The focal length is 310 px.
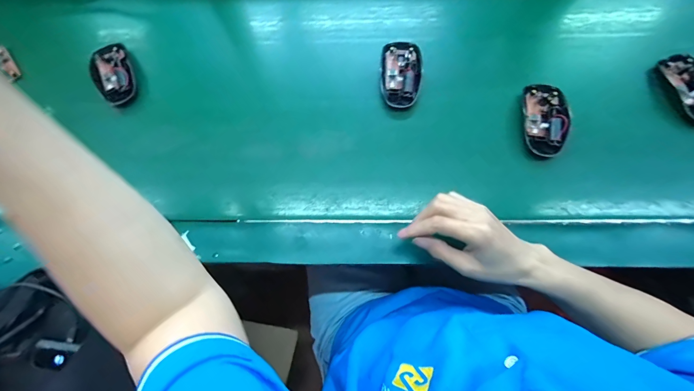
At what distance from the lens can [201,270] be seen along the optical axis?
27.9 cm

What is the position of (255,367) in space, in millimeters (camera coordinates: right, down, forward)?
(-64, 120, 220)

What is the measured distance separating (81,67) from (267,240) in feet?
1.377

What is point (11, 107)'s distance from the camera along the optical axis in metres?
0.179

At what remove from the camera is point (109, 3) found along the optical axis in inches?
20.49

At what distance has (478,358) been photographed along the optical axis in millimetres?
238

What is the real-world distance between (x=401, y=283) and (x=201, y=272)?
351 mm

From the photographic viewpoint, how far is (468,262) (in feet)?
1.053

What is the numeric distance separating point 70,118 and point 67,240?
0.379 m

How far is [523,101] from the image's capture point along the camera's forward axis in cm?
44.3

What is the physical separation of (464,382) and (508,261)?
13.8cm

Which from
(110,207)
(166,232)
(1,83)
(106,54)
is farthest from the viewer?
(106,54)

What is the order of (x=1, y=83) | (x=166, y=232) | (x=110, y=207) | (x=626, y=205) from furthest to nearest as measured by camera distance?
1. (x=626, y=205)
2. (x=166, y=232)
3. (x=110, y=207)
4. (x=1, y=83)

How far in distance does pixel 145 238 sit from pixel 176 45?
412 millimetres

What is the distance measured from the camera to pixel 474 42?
0.542 metres

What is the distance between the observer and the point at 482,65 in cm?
55.9

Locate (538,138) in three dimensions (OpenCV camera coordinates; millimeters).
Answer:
(255, -75, 417)

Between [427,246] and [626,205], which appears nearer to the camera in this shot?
[427,246]

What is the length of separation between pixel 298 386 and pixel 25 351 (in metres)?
0.505

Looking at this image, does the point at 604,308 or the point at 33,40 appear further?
the point at 33,40

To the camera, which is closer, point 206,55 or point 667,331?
point 667,331

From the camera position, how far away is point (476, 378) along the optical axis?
0.722 feet

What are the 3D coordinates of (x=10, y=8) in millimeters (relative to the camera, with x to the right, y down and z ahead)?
(-554, -307, 517)
